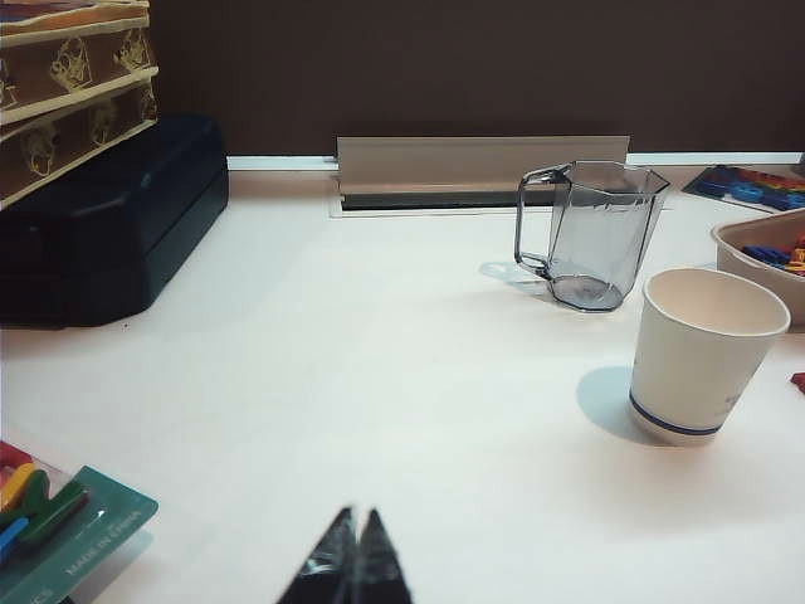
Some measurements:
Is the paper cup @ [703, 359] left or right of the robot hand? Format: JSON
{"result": "right"}
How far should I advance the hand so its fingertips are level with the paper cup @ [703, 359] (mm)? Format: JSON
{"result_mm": 181}
